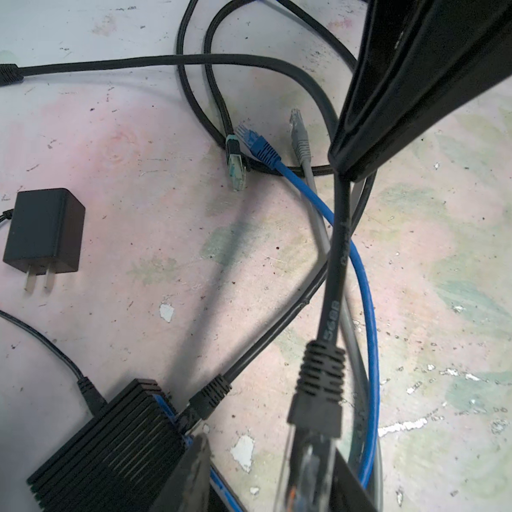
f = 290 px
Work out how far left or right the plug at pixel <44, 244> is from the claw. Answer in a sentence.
Measured left/right from the fingertips, the plug at pixel <44, 244> sits 13.5 centimeters to the left.

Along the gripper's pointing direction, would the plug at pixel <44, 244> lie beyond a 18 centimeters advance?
No

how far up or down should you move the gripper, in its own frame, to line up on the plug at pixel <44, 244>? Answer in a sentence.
The vertical component of the plug at pixel <44, 244>'s offset from the gripper axis, in the wrist image, is 2.4 centimeters up.

